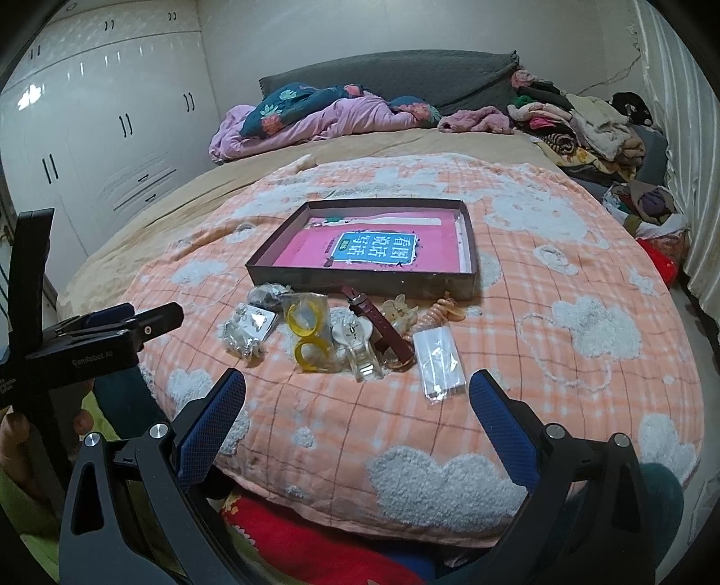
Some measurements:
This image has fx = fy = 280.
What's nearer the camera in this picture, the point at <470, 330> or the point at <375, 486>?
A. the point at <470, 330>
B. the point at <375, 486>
B
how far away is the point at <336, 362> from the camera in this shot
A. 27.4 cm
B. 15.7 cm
A
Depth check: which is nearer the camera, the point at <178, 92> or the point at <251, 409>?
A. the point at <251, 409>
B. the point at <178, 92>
A
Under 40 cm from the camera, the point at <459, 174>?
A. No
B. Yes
A
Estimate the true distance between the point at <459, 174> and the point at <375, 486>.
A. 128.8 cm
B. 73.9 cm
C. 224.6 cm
B
